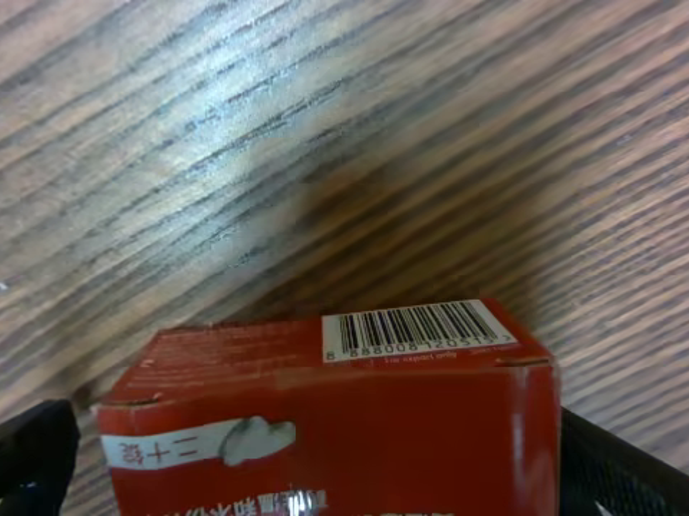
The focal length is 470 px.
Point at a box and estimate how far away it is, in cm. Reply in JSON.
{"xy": [371, 413], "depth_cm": 7.0}
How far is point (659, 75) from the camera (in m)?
0.08
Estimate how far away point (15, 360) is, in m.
0.10
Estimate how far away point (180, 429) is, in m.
0.07
